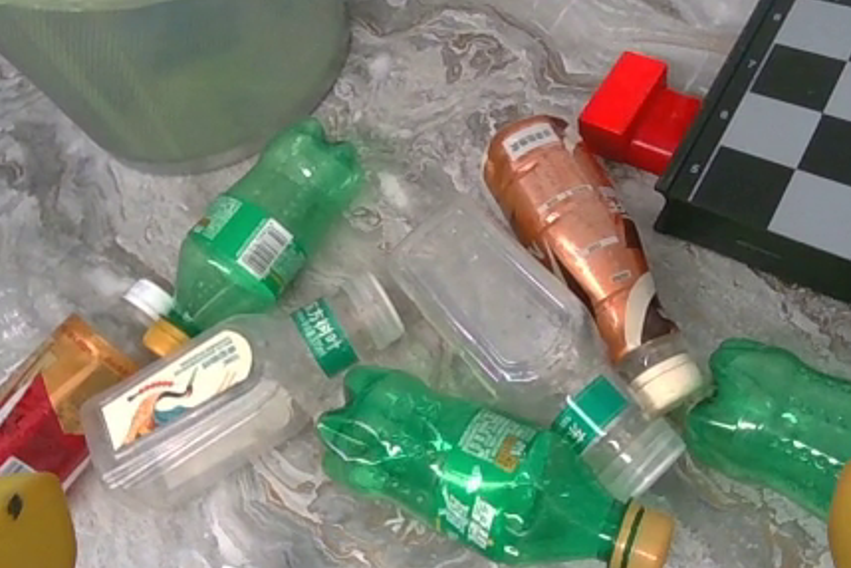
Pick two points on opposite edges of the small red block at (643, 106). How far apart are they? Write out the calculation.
Real size ~ 6.5 cm
Edge pixels: (614, 159), (666, 65)
Apparent size = sqrt((666 - 614)**2 + (159 - 65)**2) = 107 px
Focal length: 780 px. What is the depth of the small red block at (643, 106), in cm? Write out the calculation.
Distance from the camera = focal length * real size / apparent size = 780 * 6.5 / 107 = 47.4 cm
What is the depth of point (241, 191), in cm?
44.0
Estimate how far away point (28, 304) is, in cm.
43.8
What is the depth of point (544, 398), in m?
0.354
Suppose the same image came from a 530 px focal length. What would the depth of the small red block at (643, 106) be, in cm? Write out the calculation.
Distance from the camera = focal length * real size / apparent size = 530 * 6.5 / 107 = 32.2 cm
